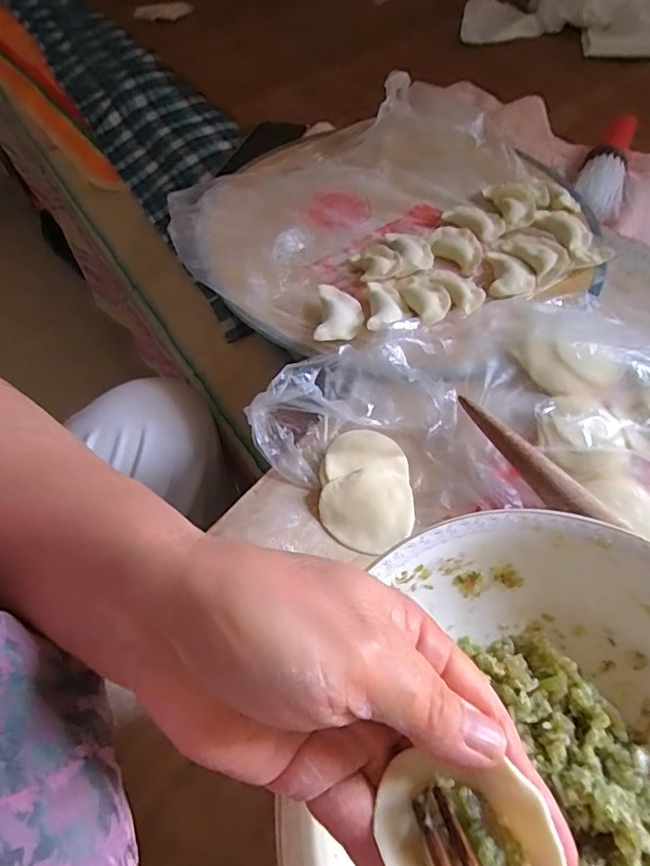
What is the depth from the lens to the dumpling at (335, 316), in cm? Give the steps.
Edges: (328, 285), (328, 341)
True size across the line of sight ≈ 4.3 cm
Apparent size = 341 - 285 = 56 px
Focal length ≈ 520 px
Distance = focal length · true size / apparent size = 520 · 4.3 / 56 = 39.9 cm
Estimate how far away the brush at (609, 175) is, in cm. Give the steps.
Edges: (621, 115), (600, 223)
True size across the line of sight ≈ 11.2 cm
Apparent size = √((621 - 600)² + (223 - 115)²) = 110 px
Distance = focal length · true size / apparent size = 520 · 11.2 / 110 = 52.9 cm
